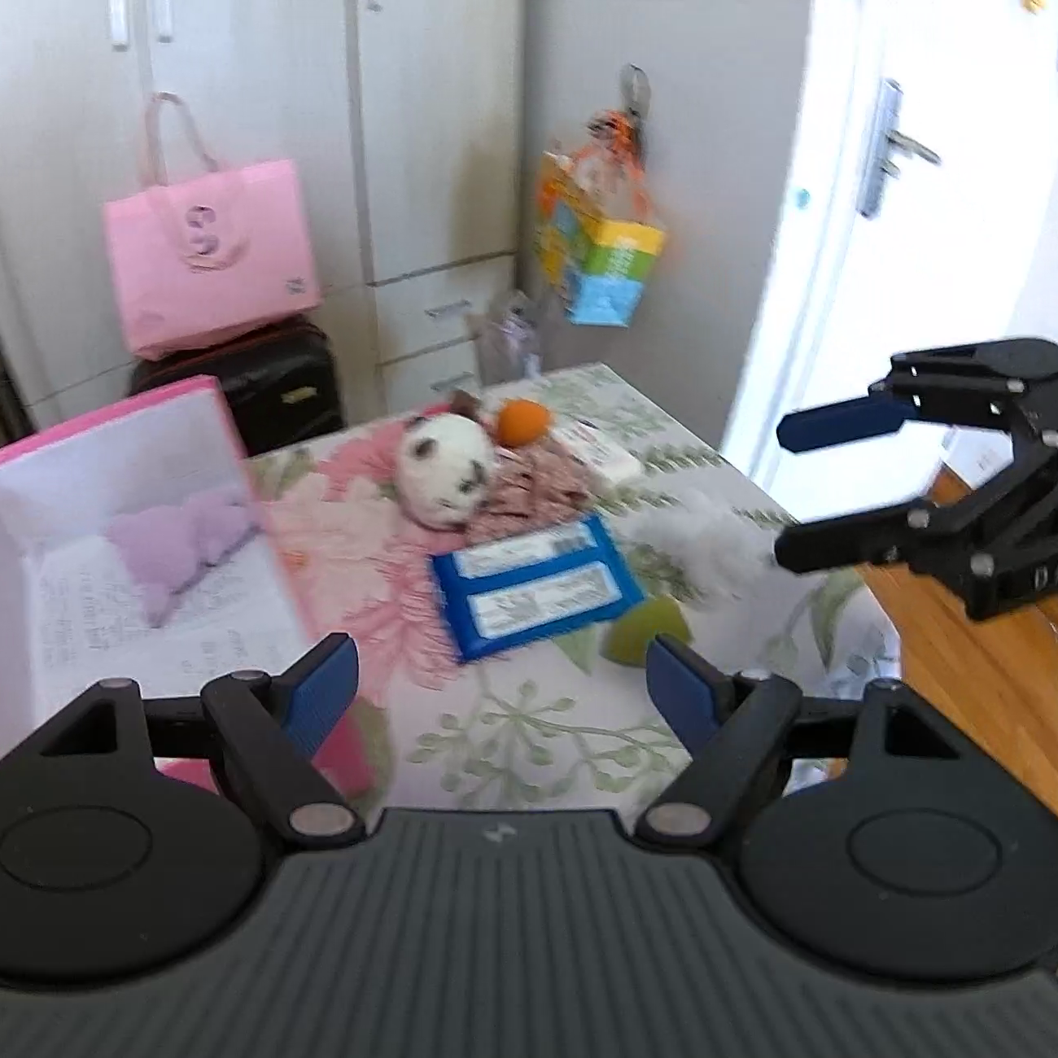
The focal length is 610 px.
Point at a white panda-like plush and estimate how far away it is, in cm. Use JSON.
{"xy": [444, 469], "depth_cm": 41.0}
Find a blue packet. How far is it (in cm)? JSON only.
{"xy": [529, 581], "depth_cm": 38.9}
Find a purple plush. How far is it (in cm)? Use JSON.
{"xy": [181, 527], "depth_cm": 39.2}
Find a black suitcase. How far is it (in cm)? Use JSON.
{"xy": [268, 382], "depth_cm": 87.8}
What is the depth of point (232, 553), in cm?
41.3
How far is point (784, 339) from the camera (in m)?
0.81
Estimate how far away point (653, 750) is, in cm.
32.2
